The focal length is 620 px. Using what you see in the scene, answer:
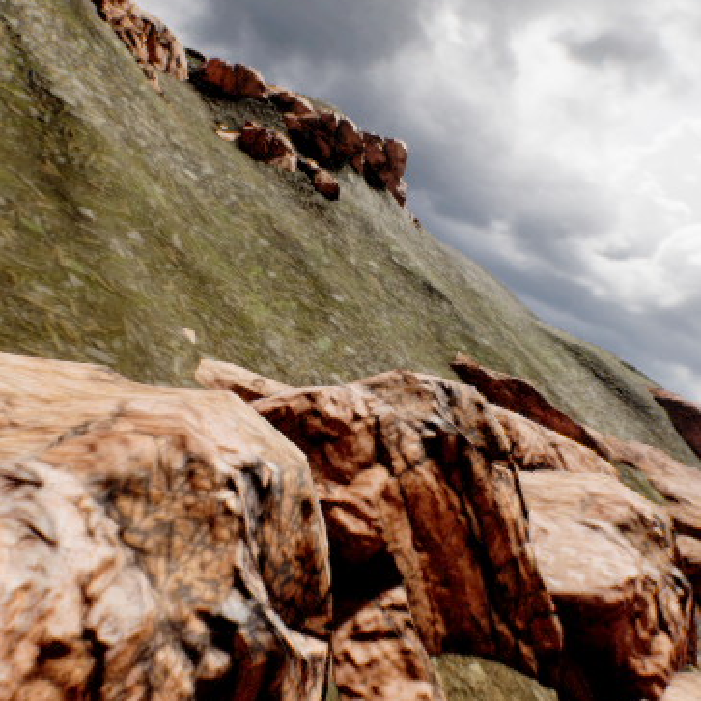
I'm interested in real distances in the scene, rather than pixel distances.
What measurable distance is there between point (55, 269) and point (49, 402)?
11317 millimetres

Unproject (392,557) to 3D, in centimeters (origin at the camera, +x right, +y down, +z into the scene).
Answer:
(151, 749, 2332)

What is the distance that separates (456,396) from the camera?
30918 millimetres

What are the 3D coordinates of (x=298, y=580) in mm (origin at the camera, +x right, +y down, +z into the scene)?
(-1419, 6028, 16843)

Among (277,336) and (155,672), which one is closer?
(155,672)

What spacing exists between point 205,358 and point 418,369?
2109cm

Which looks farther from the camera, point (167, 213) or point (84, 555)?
point (167, 213)

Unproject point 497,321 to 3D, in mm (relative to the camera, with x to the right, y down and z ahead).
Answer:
(18015, -3895, 76766)

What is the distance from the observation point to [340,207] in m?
65.5

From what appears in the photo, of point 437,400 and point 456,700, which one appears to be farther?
point 437,400

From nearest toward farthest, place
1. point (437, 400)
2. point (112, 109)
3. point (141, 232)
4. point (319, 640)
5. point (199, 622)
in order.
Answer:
point (199, 622), point (319, 640), point (437, 400), point (141, 232), point (112, 109)

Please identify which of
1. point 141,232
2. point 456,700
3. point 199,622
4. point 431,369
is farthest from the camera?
point 431,369

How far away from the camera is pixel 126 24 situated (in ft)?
184

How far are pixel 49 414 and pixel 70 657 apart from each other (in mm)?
7365

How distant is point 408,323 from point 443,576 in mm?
32987

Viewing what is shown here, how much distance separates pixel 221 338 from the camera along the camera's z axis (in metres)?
31.8

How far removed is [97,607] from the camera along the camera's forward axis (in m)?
11.1

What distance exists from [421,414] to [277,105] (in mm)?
57357

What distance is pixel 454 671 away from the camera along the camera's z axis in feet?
78.8

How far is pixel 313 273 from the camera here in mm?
48537

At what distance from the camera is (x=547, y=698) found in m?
26.4

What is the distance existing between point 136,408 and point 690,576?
46261mm

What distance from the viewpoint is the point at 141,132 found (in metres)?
44.6
